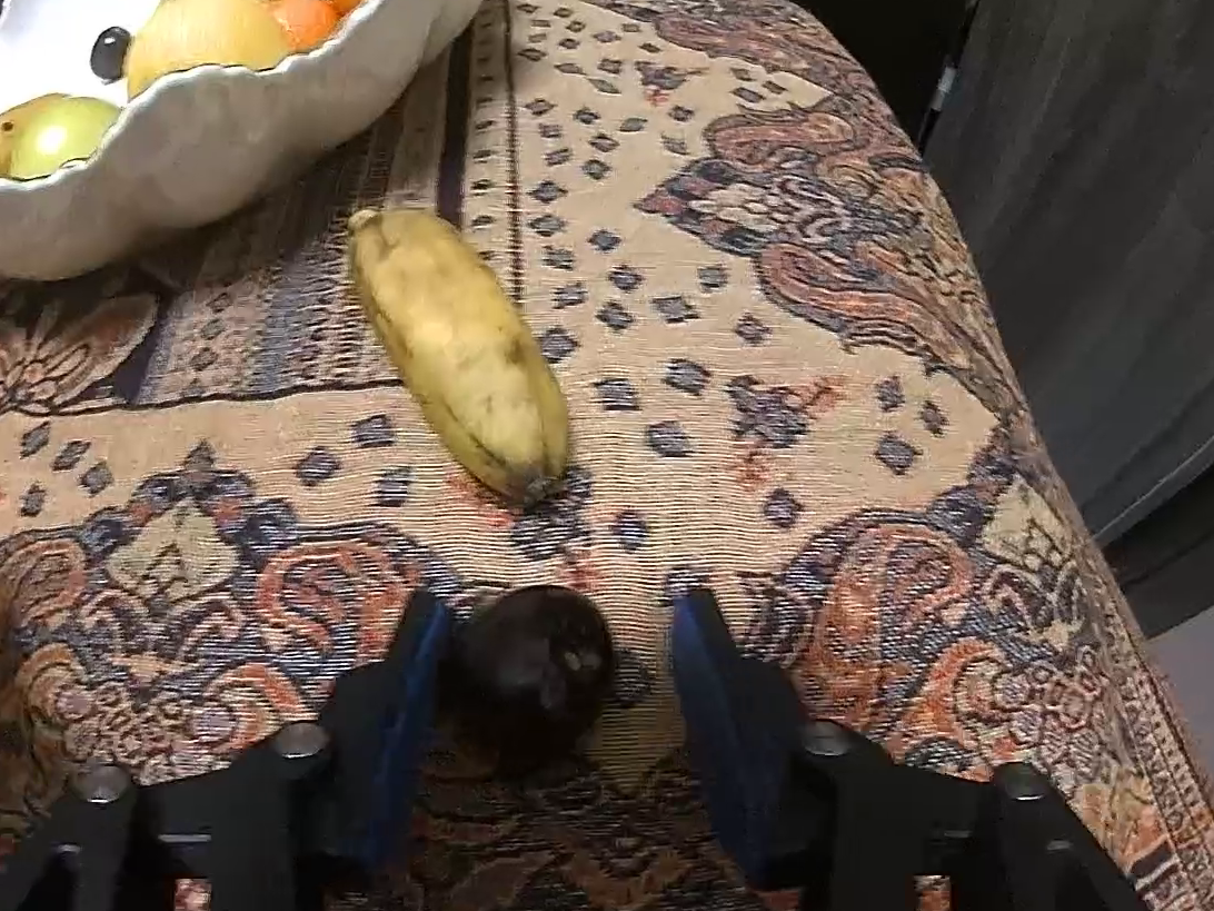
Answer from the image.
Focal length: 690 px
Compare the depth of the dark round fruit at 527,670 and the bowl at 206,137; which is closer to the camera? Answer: The dark round fruit.
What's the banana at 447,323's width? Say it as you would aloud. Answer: Three centimetres.
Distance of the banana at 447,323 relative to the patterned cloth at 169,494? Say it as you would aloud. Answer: Eight centimetres.
